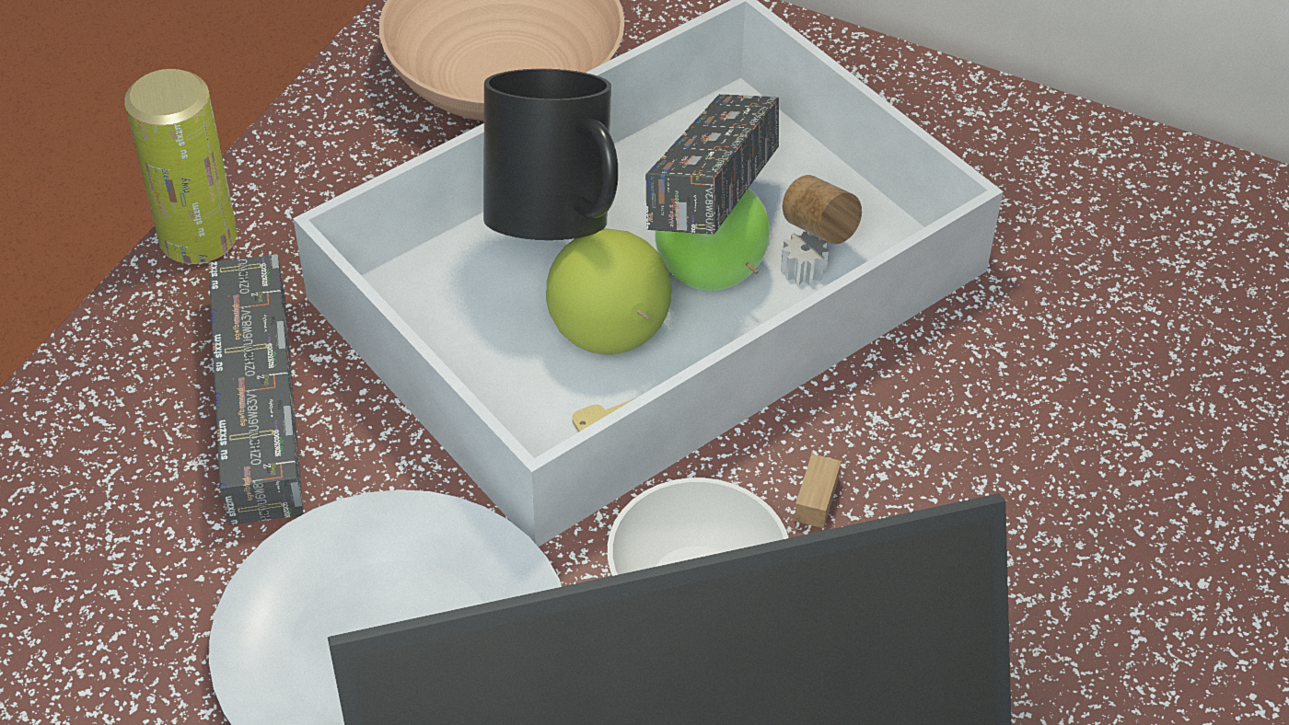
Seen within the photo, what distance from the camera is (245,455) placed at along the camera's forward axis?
118.5cm

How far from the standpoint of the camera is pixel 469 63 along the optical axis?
58.14 inches

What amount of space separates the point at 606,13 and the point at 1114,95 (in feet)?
1.336

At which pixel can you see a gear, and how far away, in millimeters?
(804, 258), 1319 millimeters

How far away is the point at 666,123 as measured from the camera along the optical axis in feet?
4.712

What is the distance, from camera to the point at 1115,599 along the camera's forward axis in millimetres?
1170

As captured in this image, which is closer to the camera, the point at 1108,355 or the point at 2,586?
the point at 2,586

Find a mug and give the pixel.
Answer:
(548, 154)

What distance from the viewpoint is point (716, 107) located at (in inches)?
51.94

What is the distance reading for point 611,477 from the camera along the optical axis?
3.919 ft

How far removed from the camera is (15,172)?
2.589 metres

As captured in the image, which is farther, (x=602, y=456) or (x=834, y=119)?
(x=834, y=119)

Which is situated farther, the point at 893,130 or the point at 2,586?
the point at 893,130

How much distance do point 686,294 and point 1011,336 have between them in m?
0.217

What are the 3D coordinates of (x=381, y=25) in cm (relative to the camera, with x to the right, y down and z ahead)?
(-19.0, -24.4, 142.7)

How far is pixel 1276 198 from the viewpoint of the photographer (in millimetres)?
1396

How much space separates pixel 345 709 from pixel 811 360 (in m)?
0.451

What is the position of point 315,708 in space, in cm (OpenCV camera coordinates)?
(-18.5, 19.5, 111.0)

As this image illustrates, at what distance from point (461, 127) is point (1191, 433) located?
0.557 metres
